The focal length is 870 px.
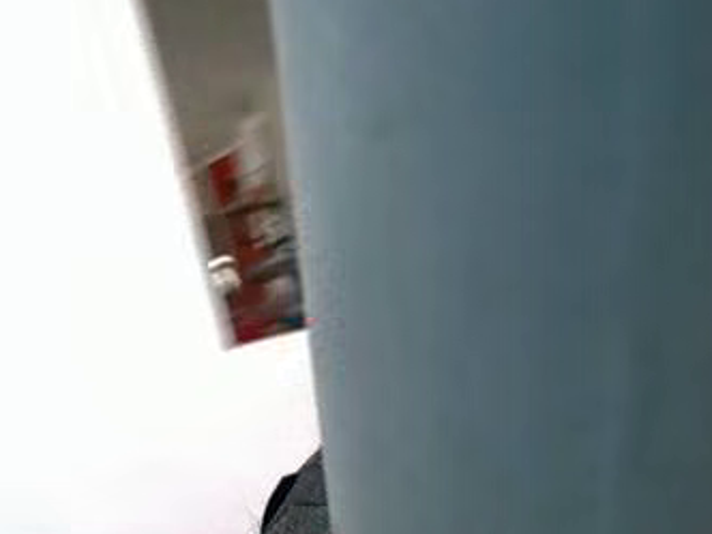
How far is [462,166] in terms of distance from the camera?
0.153 ft

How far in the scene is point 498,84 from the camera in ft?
0.146

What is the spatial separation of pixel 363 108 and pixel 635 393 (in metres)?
0.022

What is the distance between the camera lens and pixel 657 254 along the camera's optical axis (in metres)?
0.044

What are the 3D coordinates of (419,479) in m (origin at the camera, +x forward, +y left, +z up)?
(0.054, -0.004, -0.014)

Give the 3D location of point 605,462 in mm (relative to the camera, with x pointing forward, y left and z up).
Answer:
(48, -14, -11)

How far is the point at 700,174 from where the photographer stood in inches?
1.64

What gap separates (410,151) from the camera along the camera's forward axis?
48mm

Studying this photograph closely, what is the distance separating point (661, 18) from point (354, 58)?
0.055ft

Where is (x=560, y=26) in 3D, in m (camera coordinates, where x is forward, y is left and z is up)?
(0.043, -0.010, 0.012)

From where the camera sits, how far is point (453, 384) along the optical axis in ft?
0.167

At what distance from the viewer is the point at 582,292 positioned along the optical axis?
0.149 feet

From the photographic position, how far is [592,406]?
0.155 feet

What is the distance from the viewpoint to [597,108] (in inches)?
1.68
